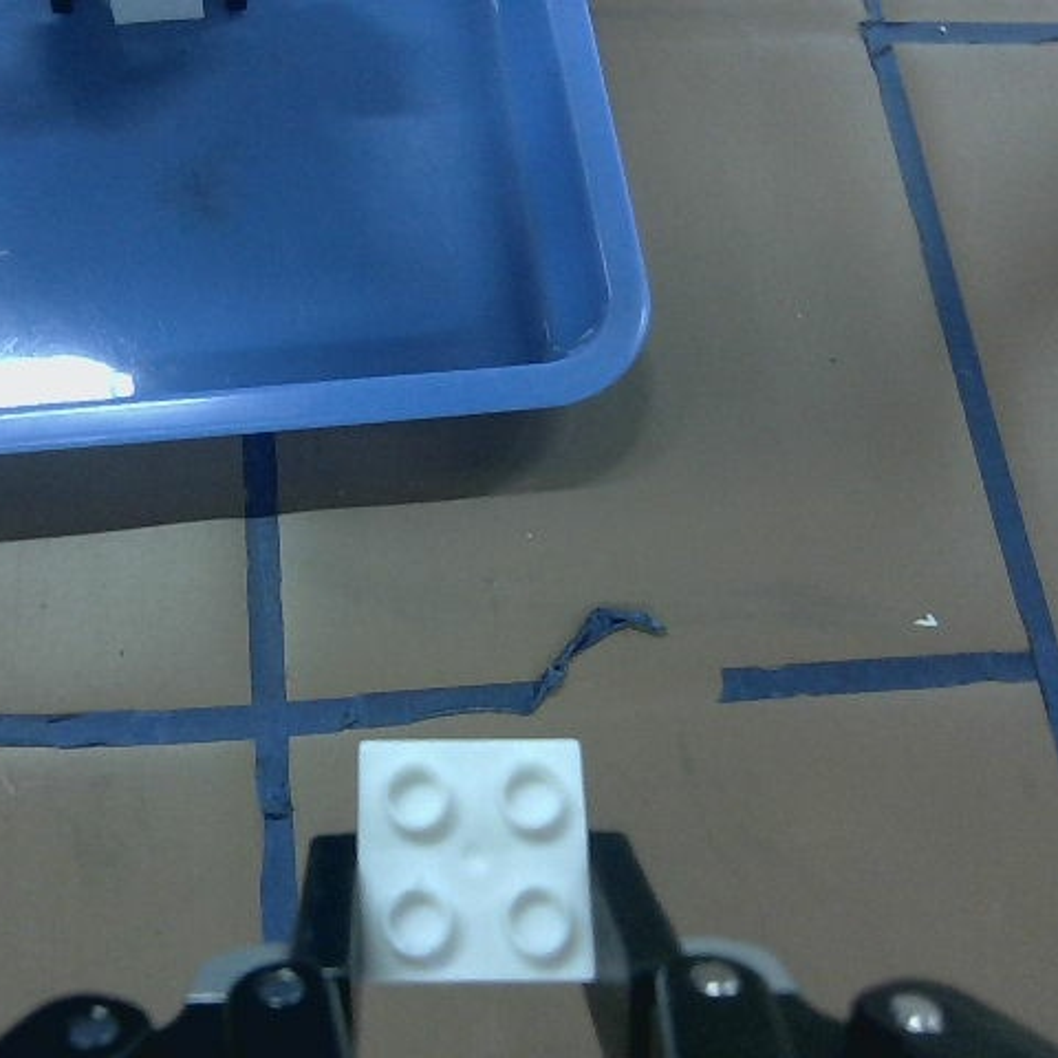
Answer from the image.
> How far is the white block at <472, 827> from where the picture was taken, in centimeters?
14cm
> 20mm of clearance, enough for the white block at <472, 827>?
No
